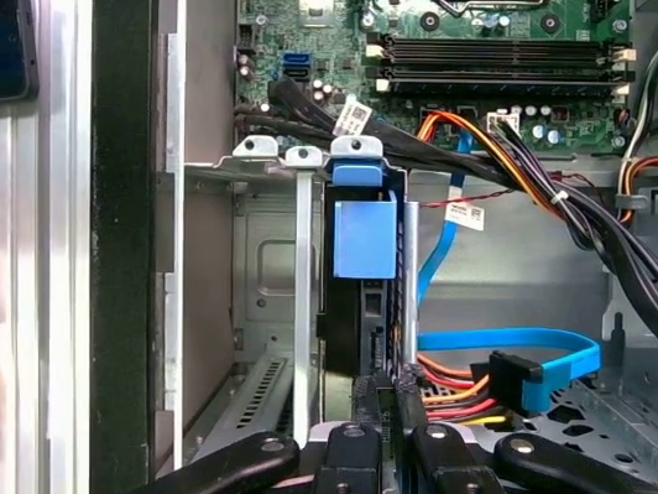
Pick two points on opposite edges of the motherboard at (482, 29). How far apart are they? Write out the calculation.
Real size ≈ 24.0 cm
Edge pixels: (239, 29), (628, 29)
Size in the image = 628 − 239 = 389 px
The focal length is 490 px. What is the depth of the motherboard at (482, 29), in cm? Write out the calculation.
Depth = focal length × real size ÷ size in the image = 490 × 24.0 ÷ 389 = 30.2 cm
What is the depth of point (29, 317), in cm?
32.6
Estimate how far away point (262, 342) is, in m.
0.317
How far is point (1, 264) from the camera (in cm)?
32.6
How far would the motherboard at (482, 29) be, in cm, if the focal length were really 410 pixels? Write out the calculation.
Depth = focal length × real size ÷ size in the image = 410 × 24.0 ÷ 389 = 25.3 cm
